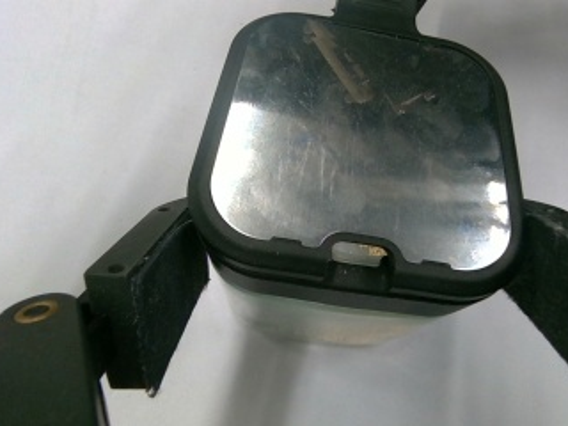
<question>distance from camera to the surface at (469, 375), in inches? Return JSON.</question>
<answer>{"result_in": 5.9}</answer>
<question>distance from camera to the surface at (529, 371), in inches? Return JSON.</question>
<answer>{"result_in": 6.0}</answer>
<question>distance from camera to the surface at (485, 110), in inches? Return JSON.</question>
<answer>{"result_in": 3.2}</answer>
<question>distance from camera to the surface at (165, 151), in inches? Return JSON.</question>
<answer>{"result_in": 7.4}</answer>
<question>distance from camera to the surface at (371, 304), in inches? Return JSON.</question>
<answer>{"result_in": 3.0}</answer>
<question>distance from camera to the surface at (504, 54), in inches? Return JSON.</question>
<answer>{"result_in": 8.9}</answer>
